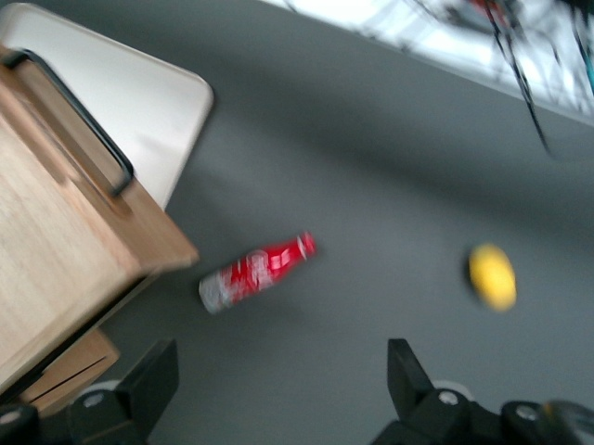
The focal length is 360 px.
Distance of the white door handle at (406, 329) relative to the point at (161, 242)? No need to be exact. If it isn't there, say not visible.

not visible

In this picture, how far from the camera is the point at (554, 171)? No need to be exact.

57 cm

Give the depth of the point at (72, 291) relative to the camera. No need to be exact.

32 cm

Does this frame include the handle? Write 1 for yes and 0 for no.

1

